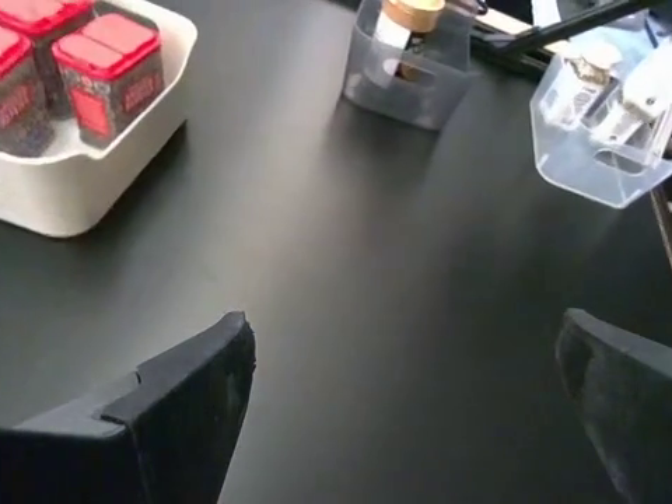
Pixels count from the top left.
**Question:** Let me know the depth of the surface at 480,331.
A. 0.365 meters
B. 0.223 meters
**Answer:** A

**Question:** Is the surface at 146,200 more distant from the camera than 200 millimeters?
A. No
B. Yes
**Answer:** B

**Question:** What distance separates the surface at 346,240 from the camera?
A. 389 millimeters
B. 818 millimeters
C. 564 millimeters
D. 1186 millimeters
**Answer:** A

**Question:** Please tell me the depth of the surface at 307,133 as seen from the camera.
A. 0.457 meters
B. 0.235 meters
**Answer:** A

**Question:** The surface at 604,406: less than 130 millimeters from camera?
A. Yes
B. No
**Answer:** A

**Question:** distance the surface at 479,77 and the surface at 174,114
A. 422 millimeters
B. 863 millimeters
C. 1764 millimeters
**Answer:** A

